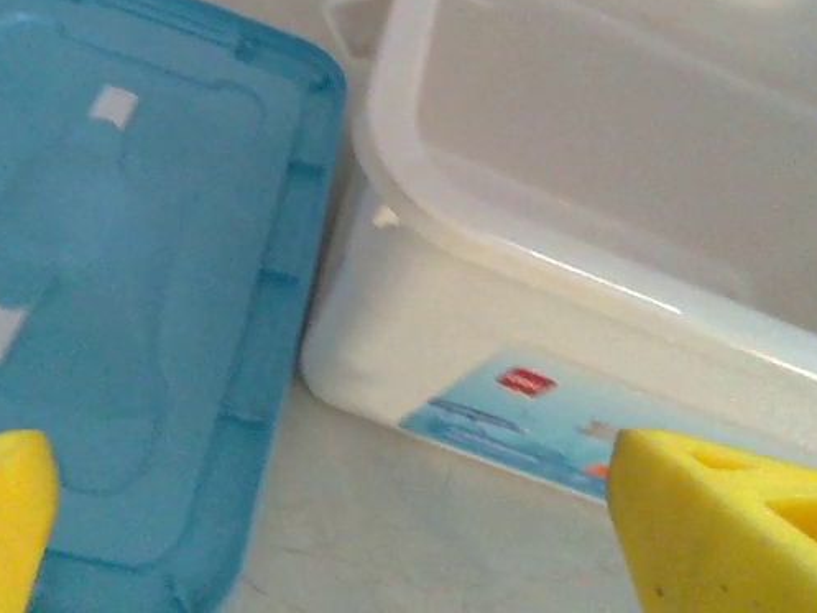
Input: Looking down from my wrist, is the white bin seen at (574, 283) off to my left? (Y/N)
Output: N
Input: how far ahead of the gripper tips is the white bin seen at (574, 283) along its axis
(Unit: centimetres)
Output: The white bin seen at (574, 283) is 5.9 centimetres ahead.
